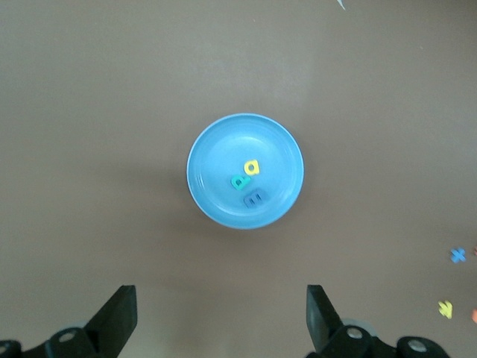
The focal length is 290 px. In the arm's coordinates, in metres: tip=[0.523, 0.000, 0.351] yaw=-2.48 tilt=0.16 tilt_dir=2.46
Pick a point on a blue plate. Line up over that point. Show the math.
Blue plate: at (241, 195)
Going straight down, the gripper lands at: (227, 169)
Error right in the picture: about 0.023 m
Error up in the picture: about -0.048 m
Picture right, in the arm's axes = (cos(yaw), sin(yaw)) = (cos(-2.48), sin(-2.48)) = (-0.789, -0.614)
Picture up, in the arm's axes = (-sin(yaw), cos(yaw)) = (0.614, -0.789)
Move = error right * picture right + error up * picture up = 0.023 * (-0.789, -0.614) + (-0.048) * (0.614, -0.789) = (-0.048, 0.024) m
Target = tip + move = (0.523, 0.000) + (-0.048, 0.024) = (0.475, 0.024) m
Distance to move = sqrt((-0.048)^2 + 0.024^2) = 0.054 m
Lined up already (within 0.02 m)? 0.054 >= 0.02, so no
